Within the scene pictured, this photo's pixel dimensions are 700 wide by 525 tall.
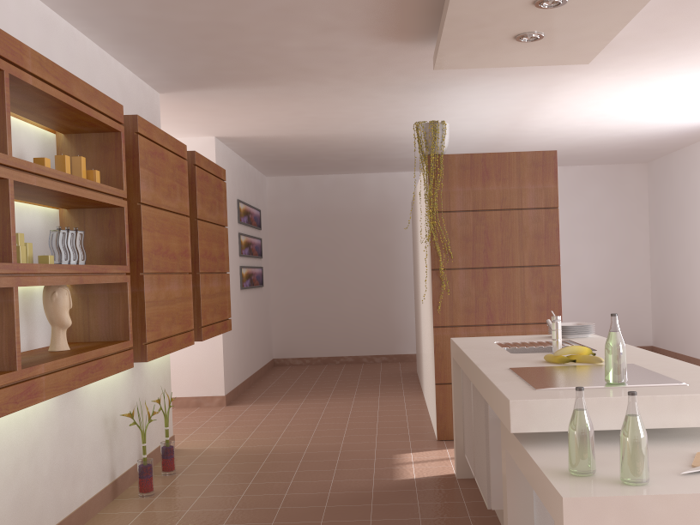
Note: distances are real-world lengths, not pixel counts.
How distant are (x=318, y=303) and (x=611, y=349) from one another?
7706 mm

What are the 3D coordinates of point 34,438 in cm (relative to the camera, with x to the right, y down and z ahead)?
(-136, 76, 333)

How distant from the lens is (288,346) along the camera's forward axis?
1007cm

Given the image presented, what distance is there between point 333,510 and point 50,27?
2715 mm

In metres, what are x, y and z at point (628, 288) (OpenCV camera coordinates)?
(3.66, 0.34, 9.85)

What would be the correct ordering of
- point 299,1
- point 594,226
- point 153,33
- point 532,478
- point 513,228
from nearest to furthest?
point 532,478
point 299,1
point 153,33
point 513,228
point 594,226

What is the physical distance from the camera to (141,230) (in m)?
3.73

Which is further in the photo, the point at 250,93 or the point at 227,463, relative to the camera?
the point at 250,93

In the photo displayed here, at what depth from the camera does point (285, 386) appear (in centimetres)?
818

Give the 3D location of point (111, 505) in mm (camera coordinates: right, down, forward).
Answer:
(-1271, 1300, 4082)

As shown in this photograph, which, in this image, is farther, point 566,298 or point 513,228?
point 566,298

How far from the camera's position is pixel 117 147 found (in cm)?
351

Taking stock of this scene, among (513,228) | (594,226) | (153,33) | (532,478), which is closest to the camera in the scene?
(532,478)

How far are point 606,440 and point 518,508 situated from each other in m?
0.51

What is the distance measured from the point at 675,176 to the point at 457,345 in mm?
6107

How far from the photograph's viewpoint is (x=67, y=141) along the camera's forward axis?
11.5ft

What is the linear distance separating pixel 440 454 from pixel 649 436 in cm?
263

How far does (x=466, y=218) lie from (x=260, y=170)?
15.3ft

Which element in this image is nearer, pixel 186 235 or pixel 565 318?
pixel 186 235

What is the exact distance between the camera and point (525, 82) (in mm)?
5370

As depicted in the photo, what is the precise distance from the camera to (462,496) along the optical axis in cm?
396

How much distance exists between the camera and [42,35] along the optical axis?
11.8ft

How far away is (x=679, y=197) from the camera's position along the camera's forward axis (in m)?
8.78
